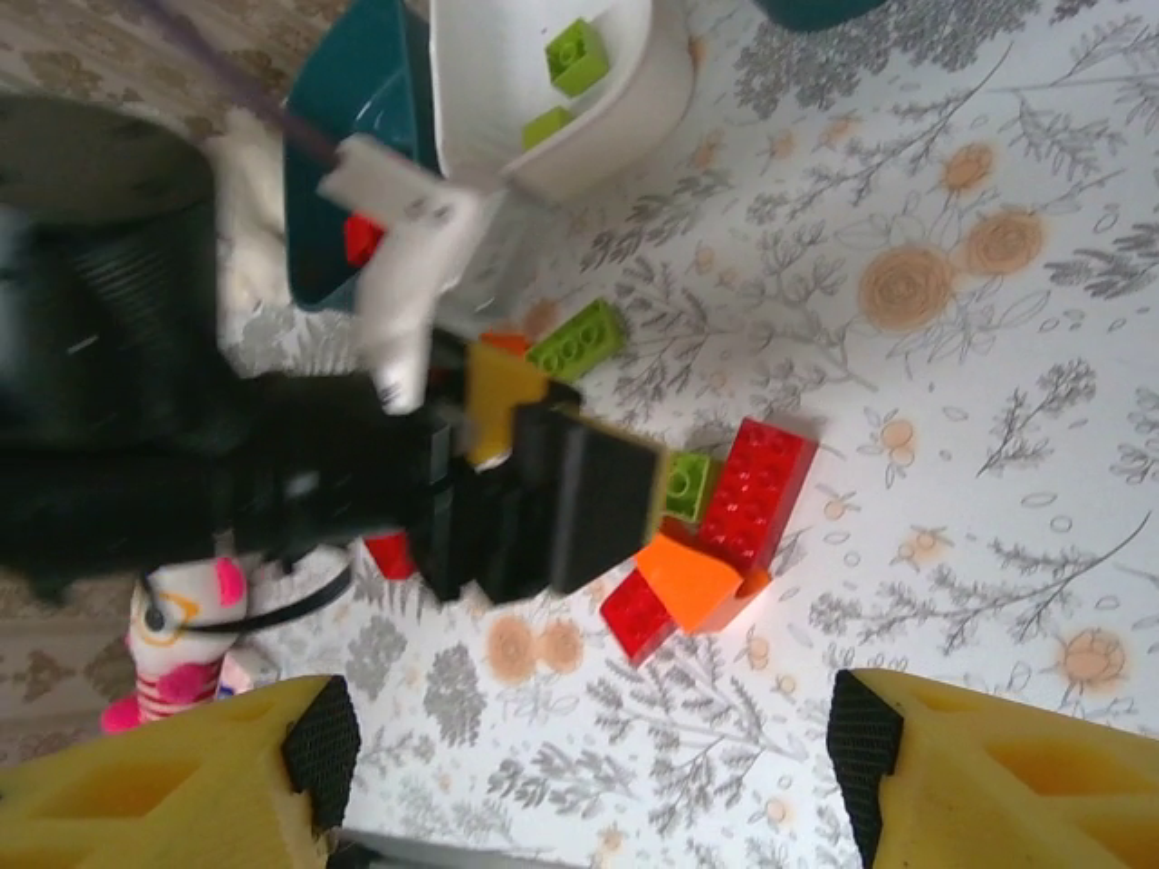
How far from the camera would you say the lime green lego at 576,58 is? It's 43.6 cm away.
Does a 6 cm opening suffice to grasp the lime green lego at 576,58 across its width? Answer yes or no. yes
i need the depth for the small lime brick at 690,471 It's 34.1 cm away.
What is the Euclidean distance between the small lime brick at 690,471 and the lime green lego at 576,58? Estimated: 27.4 cm.
